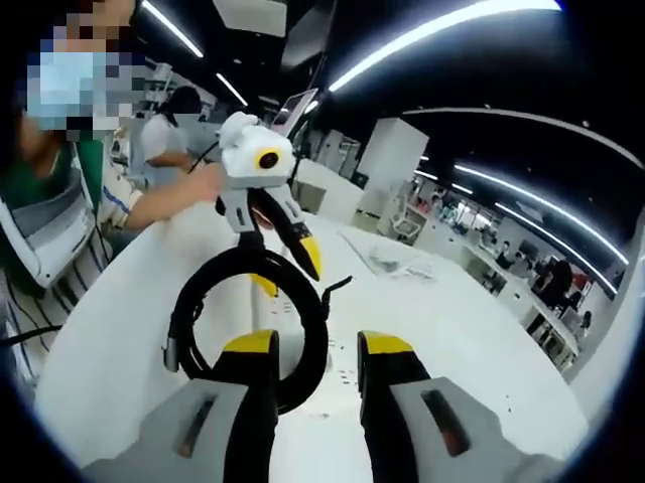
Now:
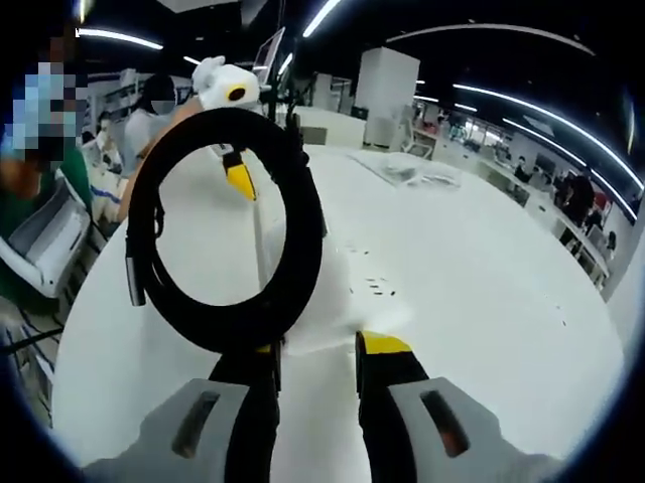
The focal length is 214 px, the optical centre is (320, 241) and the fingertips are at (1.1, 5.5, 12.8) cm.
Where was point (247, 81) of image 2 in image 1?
[281, 146]
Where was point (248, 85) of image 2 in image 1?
[281, 151]
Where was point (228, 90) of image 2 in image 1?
[258, 154]
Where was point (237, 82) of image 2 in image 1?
[269, 146]
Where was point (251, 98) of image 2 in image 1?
[282, 170]
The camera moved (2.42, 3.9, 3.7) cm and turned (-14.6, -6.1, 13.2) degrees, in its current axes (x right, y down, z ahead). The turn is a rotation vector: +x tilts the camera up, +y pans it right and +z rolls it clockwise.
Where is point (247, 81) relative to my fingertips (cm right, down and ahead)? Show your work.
Same point in image 1: (281, 146)
Lens distortion: too large to triangulate
Depth ≈ 18.8 cm
Right of the camera ≈ -8.6 cm
Down from the camera ≈ -18.9 cm
Offset = (right, down, depth) - fingertips = (-8.6, -18.9, 18.8) - (1.1, 5.5, 12.8) = (-9.7, -24.4, 6.0) cm
Between the fingers? no
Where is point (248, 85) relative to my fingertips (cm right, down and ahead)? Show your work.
Same point in image 1: (281, 151)
Lens distortion: too large to triangulate
Depth ≈ 19.1 cm
Right of the camera ≈ -8.5 cm
Down from the camera ≈ -18.4 cm
Offset = (right, down, depth) - fingertips = (-8.5, -18.4, 19.1) - (1.1, 5.5, 12.8) = (-9.6, -23.9, 6.3) cm
Between the fingers? no
